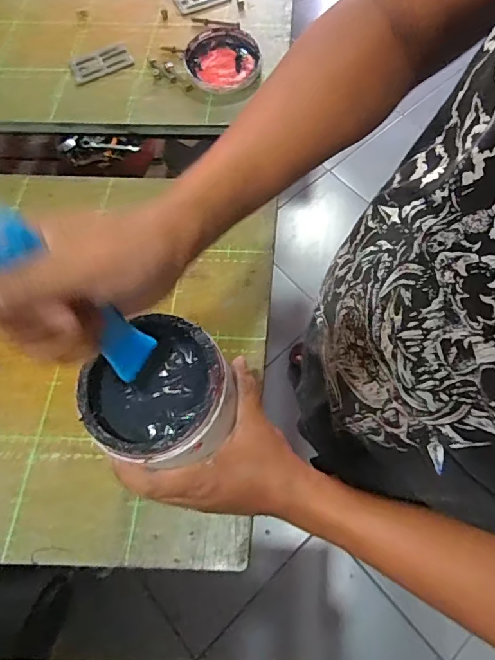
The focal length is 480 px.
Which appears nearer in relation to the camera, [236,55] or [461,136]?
[461,136]

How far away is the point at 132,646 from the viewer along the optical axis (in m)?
1.177

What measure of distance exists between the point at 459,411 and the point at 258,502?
0.630 ft

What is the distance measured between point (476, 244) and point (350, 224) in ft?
4.444

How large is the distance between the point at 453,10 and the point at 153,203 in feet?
0.738

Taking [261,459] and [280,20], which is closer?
[261,459]

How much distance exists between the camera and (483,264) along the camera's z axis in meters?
0.247

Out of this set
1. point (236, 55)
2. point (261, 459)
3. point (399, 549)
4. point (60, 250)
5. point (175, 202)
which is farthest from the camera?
point (236, 55)

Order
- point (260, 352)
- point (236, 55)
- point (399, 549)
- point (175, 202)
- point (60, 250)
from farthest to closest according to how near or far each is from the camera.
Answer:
point (236, 55) > point (260, 352) > point (399, 549) > point (175, 202) > point (60, 250)

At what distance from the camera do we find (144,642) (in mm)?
1181

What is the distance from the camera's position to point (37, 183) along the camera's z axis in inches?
23.60

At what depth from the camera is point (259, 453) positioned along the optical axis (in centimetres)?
40.0

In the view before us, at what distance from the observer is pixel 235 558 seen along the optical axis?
0.433m

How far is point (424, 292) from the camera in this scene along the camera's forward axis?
276mm

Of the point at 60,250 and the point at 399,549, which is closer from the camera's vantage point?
the point at 60,250

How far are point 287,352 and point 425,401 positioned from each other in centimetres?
118.4

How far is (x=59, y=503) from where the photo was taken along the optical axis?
1.549ft

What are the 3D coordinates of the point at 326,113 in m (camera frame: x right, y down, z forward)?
(0.054, -0.147, 0.306)

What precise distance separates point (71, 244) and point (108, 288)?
2.7 cm

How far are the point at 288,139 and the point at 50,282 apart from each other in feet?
0.548

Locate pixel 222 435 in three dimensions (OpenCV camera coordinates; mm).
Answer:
(-16, 79, 400)

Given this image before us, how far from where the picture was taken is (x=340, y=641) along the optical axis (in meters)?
1.218

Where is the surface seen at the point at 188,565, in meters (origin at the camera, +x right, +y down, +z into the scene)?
(-0.043, 0.189, 0.440)
